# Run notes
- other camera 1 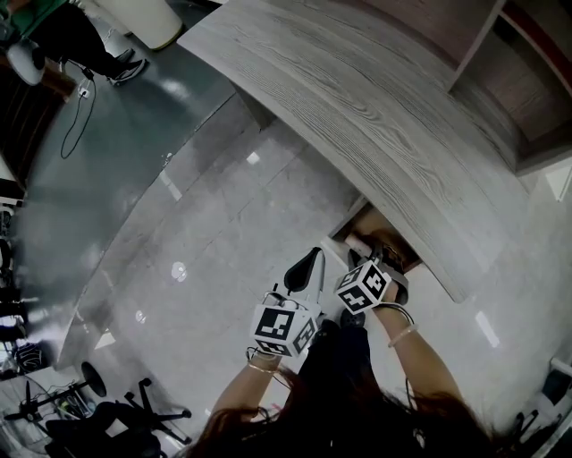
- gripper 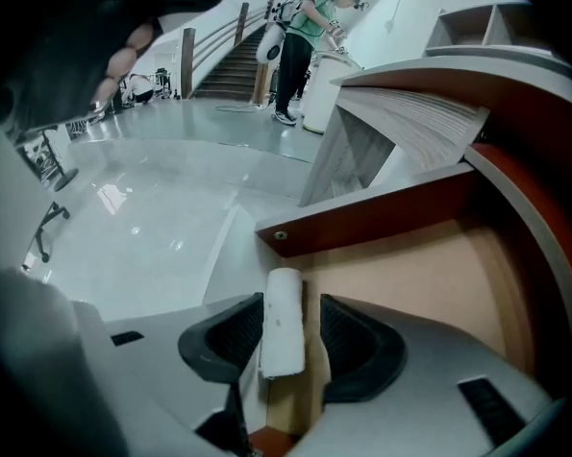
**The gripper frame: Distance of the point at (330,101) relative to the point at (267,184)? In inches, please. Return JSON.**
{"answer_in": 40.5}

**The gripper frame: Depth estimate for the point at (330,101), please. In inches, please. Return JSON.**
{"answer_in": 40.4}

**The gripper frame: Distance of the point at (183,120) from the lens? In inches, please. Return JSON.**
{"answer_in": 37.3}

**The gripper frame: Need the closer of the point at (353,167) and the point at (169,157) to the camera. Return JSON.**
{"answer": "point at (353,167)"}

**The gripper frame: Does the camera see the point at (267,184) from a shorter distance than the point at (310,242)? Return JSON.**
{"answer": false}

